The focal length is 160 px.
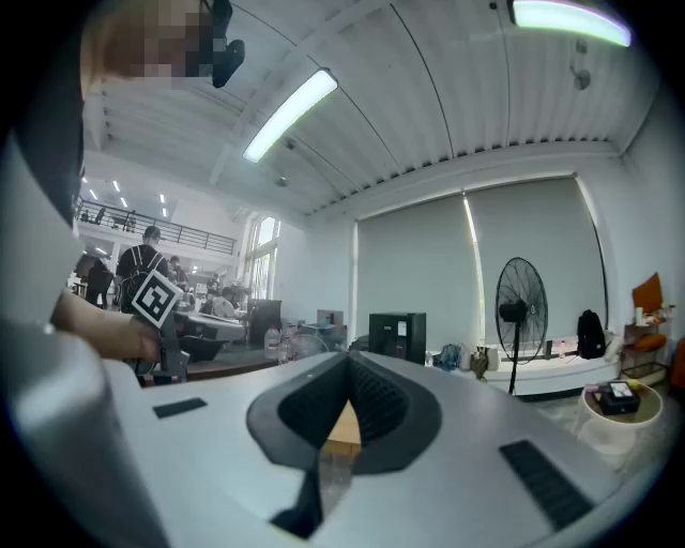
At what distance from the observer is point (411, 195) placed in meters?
2.172

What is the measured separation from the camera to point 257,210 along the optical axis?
2.488 m

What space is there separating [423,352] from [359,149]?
7.760ft

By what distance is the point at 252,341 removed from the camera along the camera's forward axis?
8.600ft

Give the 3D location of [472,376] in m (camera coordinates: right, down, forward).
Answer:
(1.318, 1.125, 1.292)

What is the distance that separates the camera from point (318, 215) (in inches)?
125.28

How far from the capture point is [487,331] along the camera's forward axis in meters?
1.490

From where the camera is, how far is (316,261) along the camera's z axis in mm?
3097

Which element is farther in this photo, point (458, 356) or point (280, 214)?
point (280, 214)

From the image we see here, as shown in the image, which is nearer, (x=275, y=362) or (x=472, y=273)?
(x=472, y=273)

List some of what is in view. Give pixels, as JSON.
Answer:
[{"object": "table", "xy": [344, 426]}]

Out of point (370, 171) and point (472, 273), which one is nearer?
point (472, 273)

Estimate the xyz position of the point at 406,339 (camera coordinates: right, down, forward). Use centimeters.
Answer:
(43.0, 51.9, 112.9)

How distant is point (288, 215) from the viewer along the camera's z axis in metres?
2.984

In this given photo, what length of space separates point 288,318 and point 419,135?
386.0cm

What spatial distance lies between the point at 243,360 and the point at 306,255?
88.40 inches

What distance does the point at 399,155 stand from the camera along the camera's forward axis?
1795 mm

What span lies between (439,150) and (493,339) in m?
2.415
